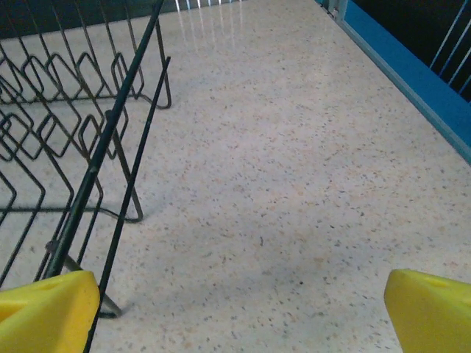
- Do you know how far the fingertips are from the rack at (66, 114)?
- ~34.6 cm
